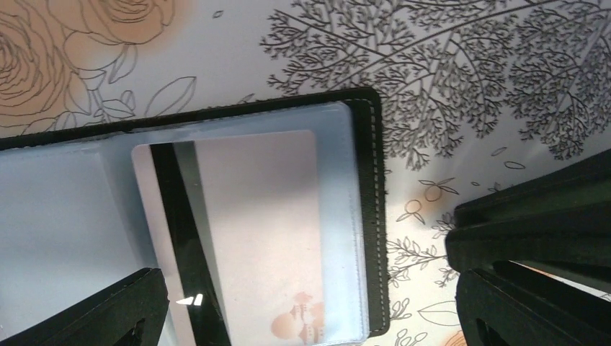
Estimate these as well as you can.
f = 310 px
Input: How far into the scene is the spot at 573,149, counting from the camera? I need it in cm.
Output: 11.8
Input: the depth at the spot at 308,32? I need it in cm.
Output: 9.5
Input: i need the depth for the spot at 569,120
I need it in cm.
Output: 11.4
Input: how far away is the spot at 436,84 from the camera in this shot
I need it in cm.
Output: 10.5
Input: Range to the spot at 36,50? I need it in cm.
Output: 8.9
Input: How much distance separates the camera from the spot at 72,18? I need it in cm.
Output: 8.8
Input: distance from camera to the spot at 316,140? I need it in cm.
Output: 9.9
